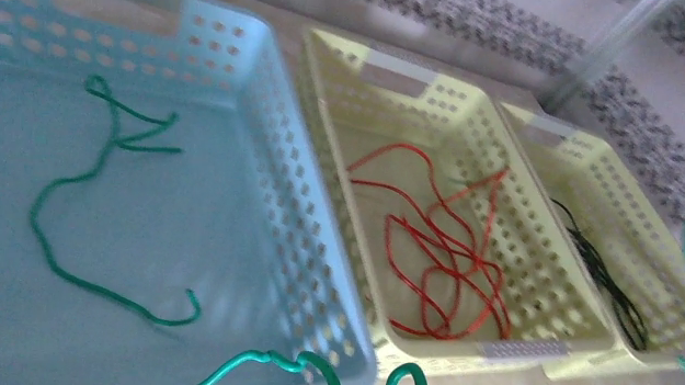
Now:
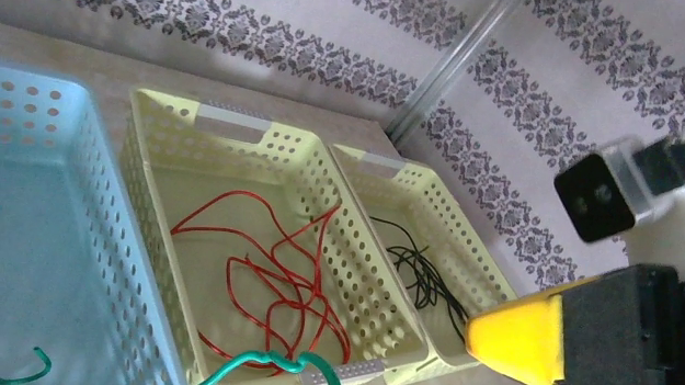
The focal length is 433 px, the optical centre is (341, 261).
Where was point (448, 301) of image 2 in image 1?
[612, 292]
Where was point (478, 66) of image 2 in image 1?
[669, 20]
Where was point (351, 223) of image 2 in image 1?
[520, 189]
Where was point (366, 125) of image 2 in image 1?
[518, 93]
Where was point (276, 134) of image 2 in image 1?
[440, 88]
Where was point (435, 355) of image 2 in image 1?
[622, 347]
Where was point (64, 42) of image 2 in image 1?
out of view
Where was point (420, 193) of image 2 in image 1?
[585, 168]
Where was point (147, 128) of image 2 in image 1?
[313, 74]
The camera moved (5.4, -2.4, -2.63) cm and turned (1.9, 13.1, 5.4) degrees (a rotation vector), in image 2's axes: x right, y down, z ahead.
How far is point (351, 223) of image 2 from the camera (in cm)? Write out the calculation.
Match in image 1: (520, 189)
Lens distortion: small
Corrected for the turn = (520, 189) rotated by (-1.9, -13.1, -5.4) degrees = (406, 197)
Parallax in x = 406 − 351 = 55 px
Pixels from centre = 406 − 341 = 65 px
Depth = (focal length × move right − pixels from centre × move ahead) / parallax = (433 × 5.4 − 65 × (-2.63)) / 55 = (2338.2 − (-170.95)) / 55 = 2509.15 / 55 = 45.6 cm
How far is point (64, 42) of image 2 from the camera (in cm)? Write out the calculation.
Match in image 1: out of view, so can't triangulate
Estimated depth ≈ 47.6 cm
